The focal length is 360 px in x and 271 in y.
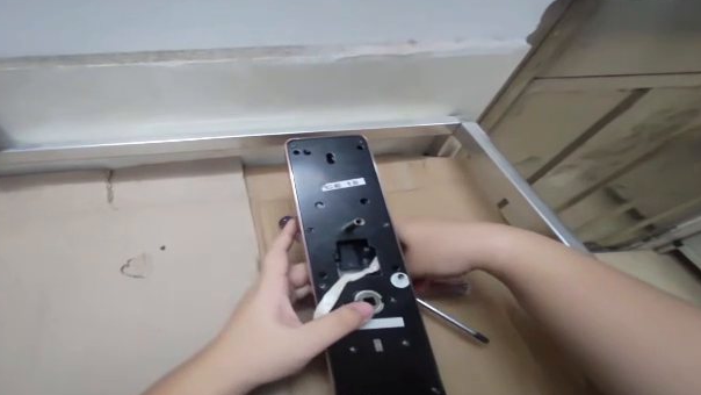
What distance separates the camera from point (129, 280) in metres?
0.338

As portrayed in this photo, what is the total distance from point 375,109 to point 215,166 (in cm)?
21.6

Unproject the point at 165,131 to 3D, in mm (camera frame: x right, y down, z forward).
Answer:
(-196, -93, 356)

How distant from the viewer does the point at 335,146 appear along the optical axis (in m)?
0.342

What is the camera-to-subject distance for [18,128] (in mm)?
318

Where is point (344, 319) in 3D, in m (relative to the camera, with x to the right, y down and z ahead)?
(-0.006, 0.114, 0.265)

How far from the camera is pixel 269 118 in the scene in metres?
0.386

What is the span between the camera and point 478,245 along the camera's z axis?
295mm

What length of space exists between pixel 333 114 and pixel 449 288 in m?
0.272

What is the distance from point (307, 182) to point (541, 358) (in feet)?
0.977

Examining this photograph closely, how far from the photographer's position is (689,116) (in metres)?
0.664

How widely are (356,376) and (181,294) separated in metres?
0.188

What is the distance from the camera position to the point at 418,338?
0.964 feet

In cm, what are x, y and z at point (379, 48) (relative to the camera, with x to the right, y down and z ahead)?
(2.5, -18.6, 35.0)

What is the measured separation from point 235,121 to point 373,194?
18.2 cm

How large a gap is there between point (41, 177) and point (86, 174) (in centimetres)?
5.2

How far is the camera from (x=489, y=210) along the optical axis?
0.471 meters

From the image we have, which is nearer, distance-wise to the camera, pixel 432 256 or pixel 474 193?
pixel 432 256

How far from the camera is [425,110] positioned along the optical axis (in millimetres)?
460
